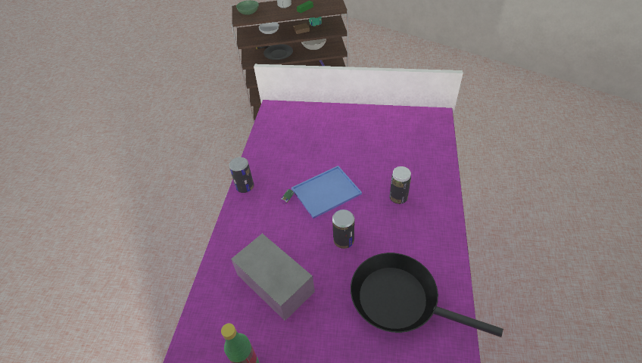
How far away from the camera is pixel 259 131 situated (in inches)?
66.35

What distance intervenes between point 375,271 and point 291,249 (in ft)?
0.883

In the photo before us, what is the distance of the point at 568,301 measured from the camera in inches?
72.86

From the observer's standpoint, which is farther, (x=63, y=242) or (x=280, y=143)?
(x=63, y=242)

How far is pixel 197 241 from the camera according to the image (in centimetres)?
217.8

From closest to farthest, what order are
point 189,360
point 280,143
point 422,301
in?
point 189,360 → point 422,301 → point 280,143

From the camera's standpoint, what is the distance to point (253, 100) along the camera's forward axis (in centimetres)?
272.3

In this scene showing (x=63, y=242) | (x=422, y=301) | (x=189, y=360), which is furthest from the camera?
(x=63, y=242)

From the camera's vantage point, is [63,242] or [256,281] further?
[63,242]

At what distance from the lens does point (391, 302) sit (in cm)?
115.6

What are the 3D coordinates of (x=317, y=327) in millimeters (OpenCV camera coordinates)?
(-9, 400, 1124)

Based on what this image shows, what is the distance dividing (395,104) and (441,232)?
66.0 cm

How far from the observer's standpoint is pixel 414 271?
1.203m

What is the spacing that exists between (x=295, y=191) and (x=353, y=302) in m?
0.472

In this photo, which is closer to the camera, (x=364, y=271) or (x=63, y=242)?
(x=364, y=271)

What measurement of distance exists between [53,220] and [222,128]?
44.46 inches

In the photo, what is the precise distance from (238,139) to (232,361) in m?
1.904

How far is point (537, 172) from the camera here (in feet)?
7.787

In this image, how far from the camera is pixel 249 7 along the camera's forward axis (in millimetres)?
2397

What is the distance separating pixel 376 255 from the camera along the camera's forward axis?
1213 mm

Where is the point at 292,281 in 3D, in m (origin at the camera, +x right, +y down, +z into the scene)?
(-0.077, 0.272, 1.116)

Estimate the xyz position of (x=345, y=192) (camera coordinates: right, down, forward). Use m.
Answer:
(0.086, 0.038, 1.437)

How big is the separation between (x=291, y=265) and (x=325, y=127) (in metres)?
0.706
